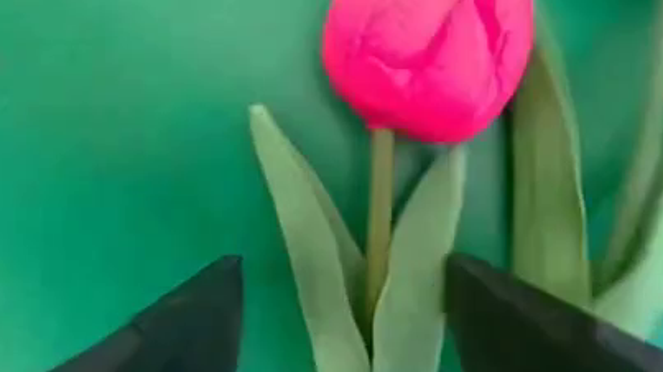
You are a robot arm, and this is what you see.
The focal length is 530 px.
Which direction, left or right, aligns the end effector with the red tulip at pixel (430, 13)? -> Right, as far as I can tell.
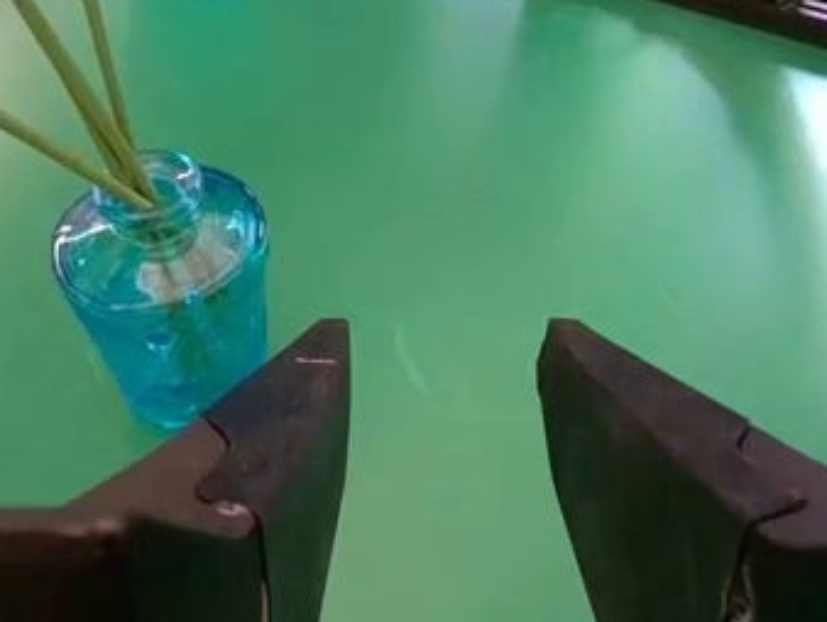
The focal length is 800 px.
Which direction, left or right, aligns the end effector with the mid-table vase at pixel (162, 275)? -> Left, as far as I can tell.
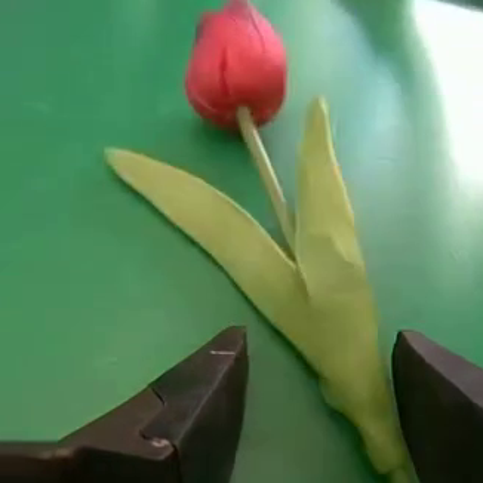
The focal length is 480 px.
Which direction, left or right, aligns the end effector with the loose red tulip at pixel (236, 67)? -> Left, as far as I can tell.
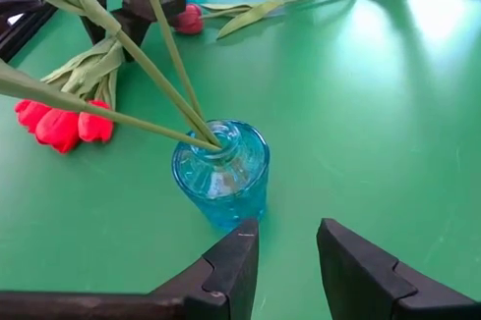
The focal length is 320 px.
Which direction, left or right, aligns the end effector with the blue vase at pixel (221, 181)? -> Left, as far as I can tell.
